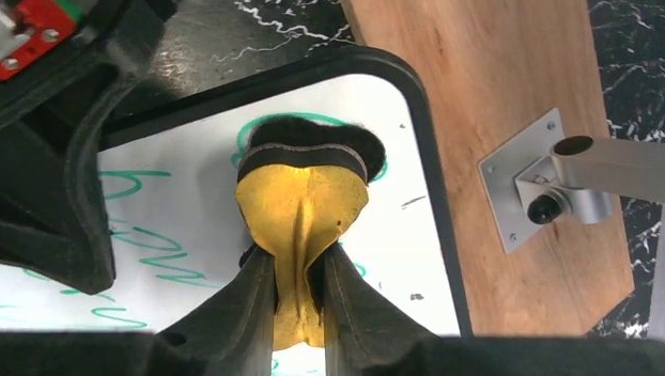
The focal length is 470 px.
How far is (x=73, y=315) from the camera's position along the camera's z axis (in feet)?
0.622

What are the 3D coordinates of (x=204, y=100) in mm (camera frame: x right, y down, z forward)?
(-34, -23, 123)

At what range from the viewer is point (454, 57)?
1.190 ft

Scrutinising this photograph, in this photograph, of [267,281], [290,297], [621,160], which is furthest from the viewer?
[621,160]

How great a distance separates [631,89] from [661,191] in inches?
9.24

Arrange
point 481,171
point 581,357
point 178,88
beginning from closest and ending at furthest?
point 581,357, point 178,88, point 481,171

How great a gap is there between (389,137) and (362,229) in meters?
0.039

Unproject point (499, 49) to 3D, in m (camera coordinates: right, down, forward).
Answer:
(0.135, -0.112, 0.382)

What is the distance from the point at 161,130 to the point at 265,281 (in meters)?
0.054

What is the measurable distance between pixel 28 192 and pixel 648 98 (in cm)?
58.0

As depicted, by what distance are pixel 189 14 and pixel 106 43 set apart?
0.706ft

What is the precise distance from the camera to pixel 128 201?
14.7 cm

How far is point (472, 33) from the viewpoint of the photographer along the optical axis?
0.366 metres

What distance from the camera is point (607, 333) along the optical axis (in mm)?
574

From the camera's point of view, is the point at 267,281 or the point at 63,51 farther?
the point at 267,281

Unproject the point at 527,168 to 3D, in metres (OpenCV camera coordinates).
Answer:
(0.172, -0.017, 0.420)

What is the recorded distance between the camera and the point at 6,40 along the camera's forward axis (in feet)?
0.237

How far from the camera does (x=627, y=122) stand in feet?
1.646

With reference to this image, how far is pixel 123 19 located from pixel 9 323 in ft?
0.557

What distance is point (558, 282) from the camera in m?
0.485

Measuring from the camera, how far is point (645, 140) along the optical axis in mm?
525

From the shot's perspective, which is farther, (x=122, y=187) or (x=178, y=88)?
(x=178, y=88)
